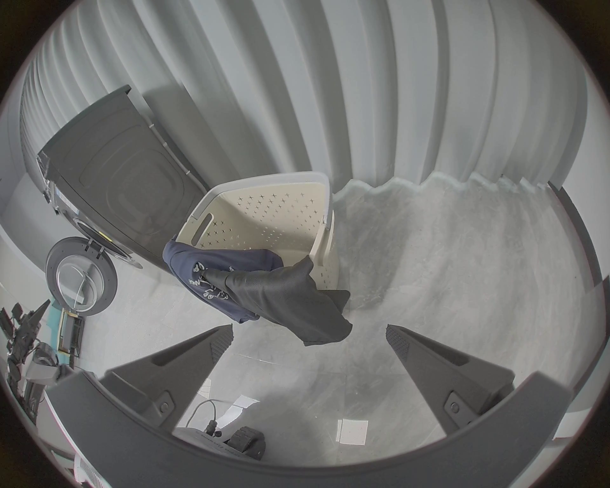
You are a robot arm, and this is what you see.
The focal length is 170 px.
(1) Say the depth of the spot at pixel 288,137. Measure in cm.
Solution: approx. 58.4 centimetres
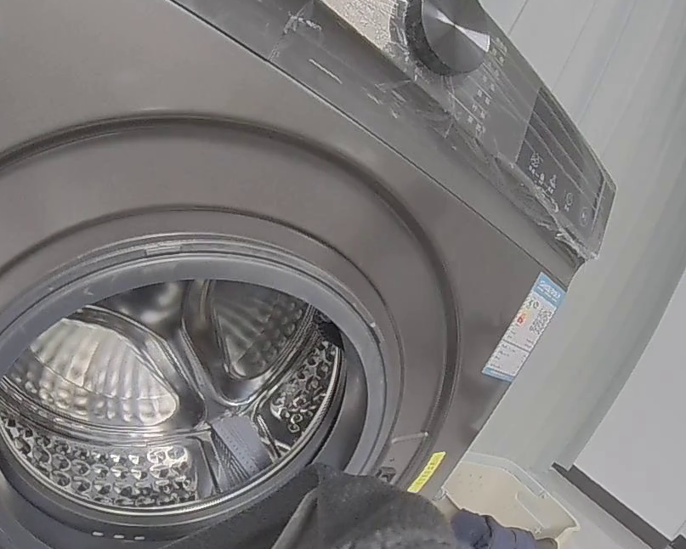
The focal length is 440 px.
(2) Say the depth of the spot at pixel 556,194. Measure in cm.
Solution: approx. 34.7 centimetres
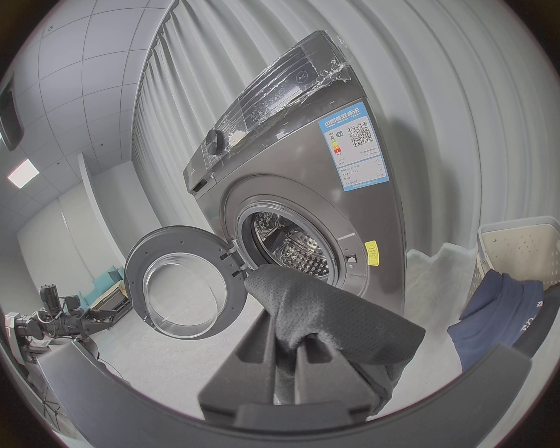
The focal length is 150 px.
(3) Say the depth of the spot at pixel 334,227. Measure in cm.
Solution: approx. 27.4 centimetres
